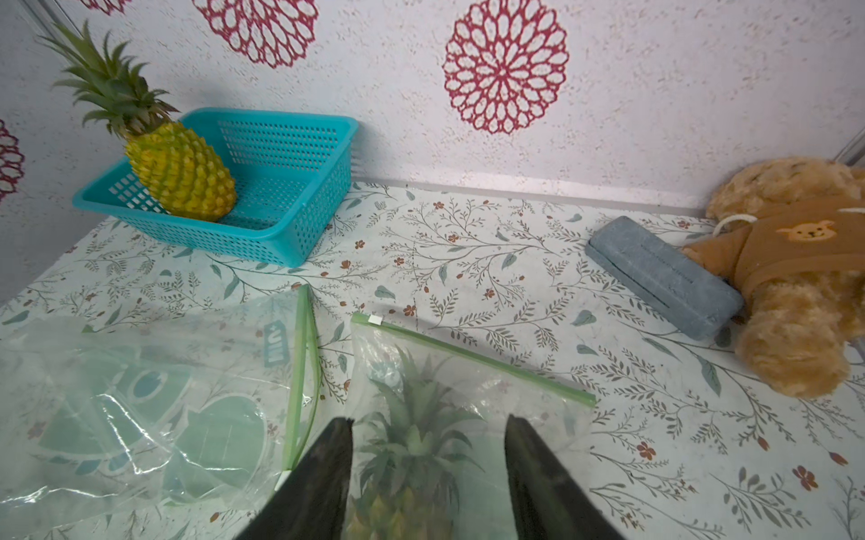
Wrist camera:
Relative to the jaws, the side-to-side position of the green zip strip located at [569, 392] is 14.6 cm to the right.
Looking down the gripper's axis, the fingertips are behind the green zip strip located at [569, 392] by 16.8 cm.
